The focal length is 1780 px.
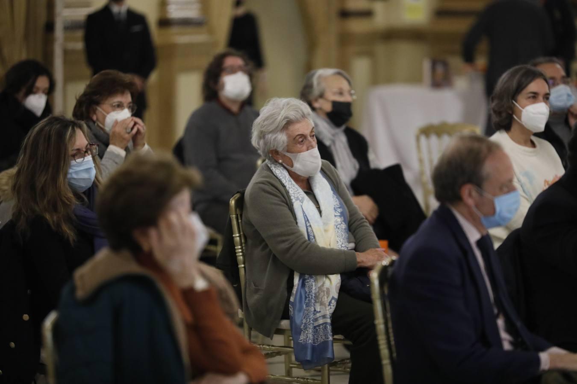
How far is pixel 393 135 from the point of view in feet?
49.8

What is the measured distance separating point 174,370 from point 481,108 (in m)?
11.6

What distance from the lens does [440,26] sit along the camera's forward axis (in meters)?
18.0

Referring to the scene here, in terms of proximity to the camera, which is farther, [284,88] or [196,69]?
[284,88]

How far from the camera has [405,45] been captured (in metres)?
18.4

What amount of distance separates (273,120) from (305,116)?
0.16m

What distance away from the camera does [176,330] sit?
3.83 metres

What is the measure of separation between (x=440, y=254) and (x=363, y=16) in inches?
546

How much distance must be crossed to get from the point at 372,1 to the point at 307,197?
1193cm

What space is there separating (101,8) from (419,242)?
7.59 meters

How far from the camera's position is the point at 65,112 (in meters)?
12.0

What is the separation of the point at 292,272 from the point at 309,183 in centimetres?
45

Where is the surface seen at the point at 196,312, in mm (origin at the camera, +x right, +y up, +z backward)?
(-211, -277, -4090)

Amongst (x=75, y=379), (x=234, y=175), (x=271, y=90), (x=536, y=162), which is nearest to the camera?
(x=75, y=379)

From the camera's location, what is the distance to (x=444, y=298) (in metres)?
4.44

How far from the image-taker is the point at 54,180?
19.1ft

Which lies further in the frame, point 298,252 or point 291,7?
point 291,7

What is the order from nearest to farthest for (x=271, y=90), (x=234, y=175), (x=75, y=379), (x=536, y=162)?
1. (x=75, y=379)
2. (x=536, y=162)
3. (x=234, y=175)
4. (x=271, y=90)

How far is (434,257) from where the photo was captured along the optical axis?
176 inches

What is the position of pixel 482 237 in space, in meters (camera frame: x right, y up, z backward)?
(0.52, -0.12, -4.78)

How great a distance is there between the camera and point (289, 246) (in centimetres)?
608

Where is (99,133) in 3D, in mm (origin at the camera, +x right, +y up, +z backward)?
(-792, 246, -7461)

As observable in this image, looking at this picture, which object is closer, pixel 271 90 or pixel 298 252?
pixel 298 252
